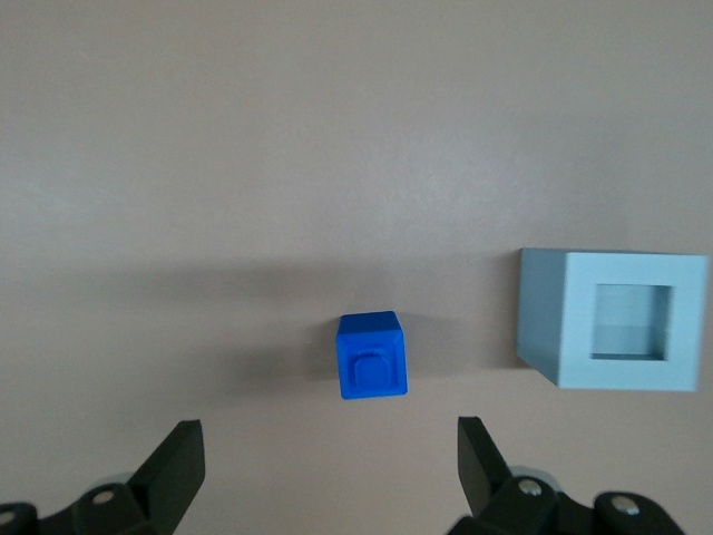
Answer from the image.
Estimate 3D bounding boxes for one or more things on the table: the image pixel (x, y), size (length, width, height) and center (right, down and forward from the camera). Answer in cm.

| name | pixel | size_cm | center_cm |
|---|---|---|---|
| light blue box | [587, 319] | [9.6, 9.0, 8.2] | [17.8, 3.2, 31.6] |
| blue cube | [370, 347] | [4.7, 4.5, 8.1] | [1.1, 6.1, 32.0] |

